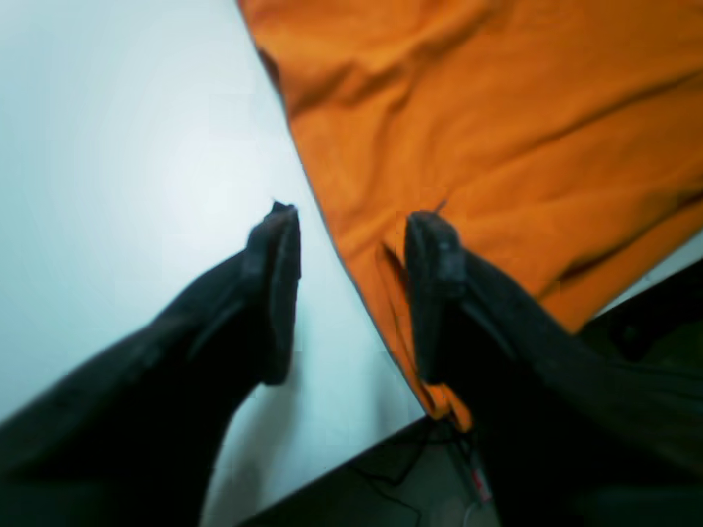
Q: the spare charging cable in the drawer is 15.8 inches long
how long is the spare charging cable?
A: 15.8 inches
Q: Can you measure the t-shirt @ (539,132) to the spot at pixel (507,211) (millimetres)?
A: Around 62 mm
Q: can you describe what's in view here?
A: a piece of orange fabric is spread over a pale, smooth tabletop, with some wrinkles and a folded corner near the table's edge. two dark gripper fingers reach in from the bottom, one of them over the fabric. past the edge of the table it's dark, with what look like some cables below.
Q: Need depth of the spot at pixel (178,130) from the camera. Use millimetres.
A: Around 209 mm
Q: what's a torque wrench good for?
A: it lets you tighten a bolt or nut to a specific torque so it's not too loose or too tight.
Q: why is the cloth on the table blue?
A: it's not blue, it's orange
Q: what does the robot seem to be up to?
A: it looks like it's handling or folding a piece of cloth on a table.
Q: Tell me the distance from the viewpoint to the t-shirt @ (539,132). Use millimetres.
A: Around 261 mm
